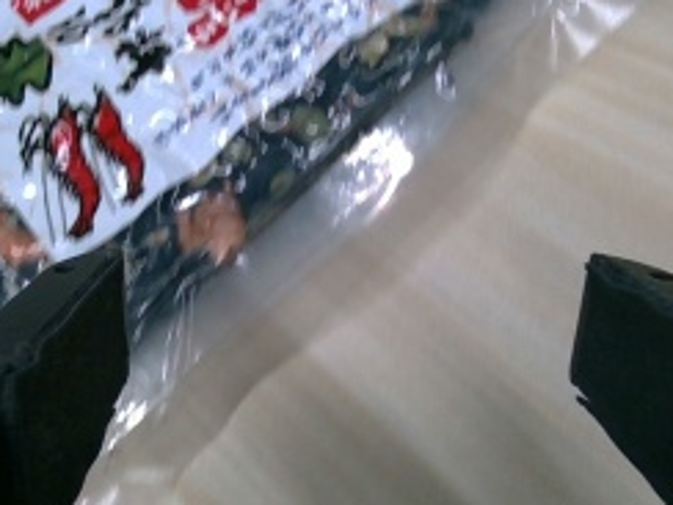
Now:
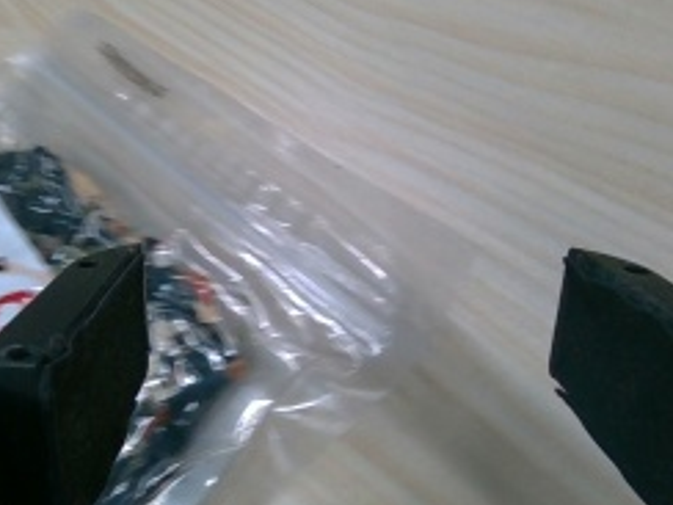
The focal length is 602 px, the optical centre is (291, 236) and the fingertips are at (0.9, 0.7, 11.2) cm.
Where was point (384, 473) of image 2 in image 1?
[666, 62]
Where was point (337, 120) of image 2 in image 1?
out of view
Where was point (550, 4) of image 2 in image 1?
out of view
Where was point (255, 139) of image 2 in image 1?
out of view
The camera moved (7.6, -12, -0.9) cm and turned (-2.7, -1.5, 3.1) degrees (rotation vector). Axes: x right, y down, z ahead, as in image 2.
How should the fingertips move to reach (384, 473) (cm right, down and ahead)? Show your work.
Same point in image 1: (666, 62)
Lens distortion: small
Corrected for the turn = (666, 62) rotated by (2.7, 1.5, -3.1) degrees = (683, 6)
Disparity in y = 6 - 473 = -467 px
Pixels from centre = 6 - 236 = -230 px
Depth = (focal length × move down - pixels from centre × move ahead) / disparity = (602 × (-12) - (-230) × (-0.9)) / (-467) = (-7224 - 207) / (-467) = -7431 / (-467) = 15.9 cm
Right of the camera = (x - centre x) × depth / focal length = (384 - 291) × 15.9 / 602 = 2.5 cm
Down from the camera = (y - centre y) × depth / focal length = (473 - 236) × 15.9 / 602 = 6.3 cm
From the fingertips = (right, down, depth) - fingertips = (2.5, 6.3, 15.9) - (0.9, 0.7, 11.2) = (1.6, 5.6, 4.7) cm
Would closing now pinch that exact spot? no
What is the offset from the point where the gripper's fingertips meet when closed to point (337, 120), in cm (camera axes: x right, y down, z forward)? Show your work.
Same point in image 1: out of view, so can't triangulate
Depth by eye ≈ 19.4 cm
Right of the camera = (x - centre x) × depth / focal length = (337 - 291) × 19.4 / 602 = 1.5 cm
Down from the camera = (y - centre y) × depth / focal length = (120 - 236) × 19.4 / 602 = -3.7 cm
From the fingertips = (right, down, depth) - fingertips = (1.5, -3.7, 19.4) - (0.9, 0.7, 11.2) = (0.6, -4.4, 8.2) cm
Would closing now pinch that exact spot? no
